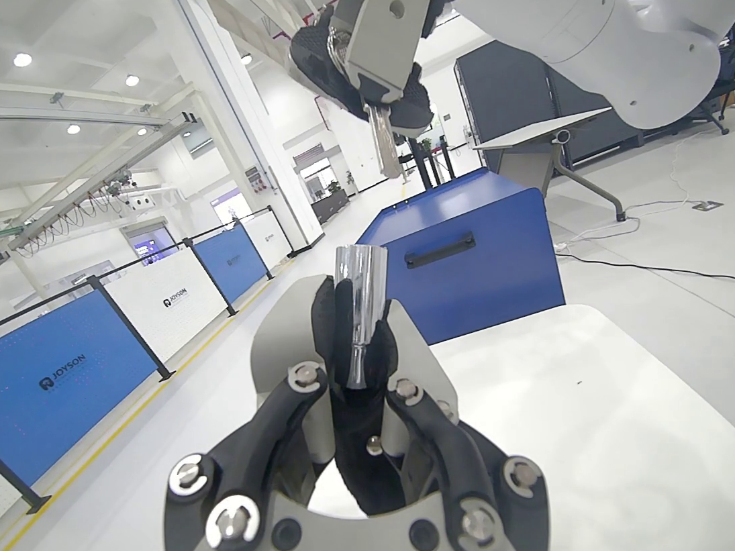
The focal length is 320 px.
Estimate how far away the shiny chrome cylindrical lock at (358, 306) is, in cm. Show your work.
True size ≈ 5.0 cm
Opposite edges: (355, 389), (361, 245)
Apparent size = √((361 − 355)² + (389 − 245)²) = 144 px
Depth = focal length × true size ÷ apparent size = 320 × 5.0 ÷ 144 = 11.1 cm
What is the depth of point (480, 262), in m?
0.634
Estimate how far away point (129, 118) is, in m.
4.474
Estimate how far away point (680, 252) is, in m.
1.530
